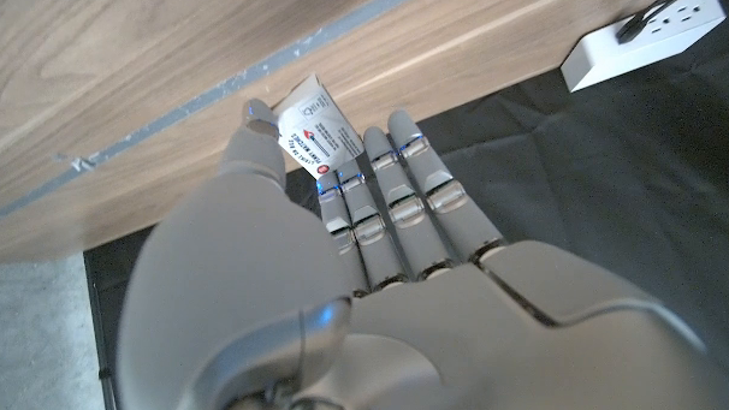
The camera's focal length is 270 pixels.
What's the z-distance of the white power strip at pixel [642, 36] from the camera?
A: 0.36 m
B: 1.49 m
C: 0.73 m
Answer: A
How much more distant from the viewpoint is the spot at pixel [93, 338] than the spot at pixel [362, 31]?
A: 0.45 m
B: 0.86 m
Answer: A
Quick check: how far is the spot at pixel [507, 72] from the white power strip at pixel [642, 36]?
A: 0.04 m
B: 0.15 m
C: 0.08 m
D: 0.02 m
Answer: B
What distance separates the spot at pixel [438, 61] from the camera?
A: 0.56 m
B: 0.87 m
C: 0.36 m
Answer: C
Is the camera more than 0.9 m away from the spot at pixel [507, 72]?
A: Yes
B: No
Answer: B
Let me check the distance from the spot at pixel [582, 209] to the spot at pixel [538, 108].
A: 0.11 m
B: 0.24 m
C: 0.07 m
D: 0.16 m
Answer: D
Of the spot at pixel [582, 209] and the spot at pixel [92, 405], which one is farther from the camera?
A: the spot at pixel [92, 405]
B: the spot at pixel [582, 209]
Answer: A
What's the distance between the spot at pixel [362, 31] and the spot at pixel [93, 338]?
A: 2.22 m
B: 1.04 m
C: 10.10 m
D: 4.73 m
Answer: B
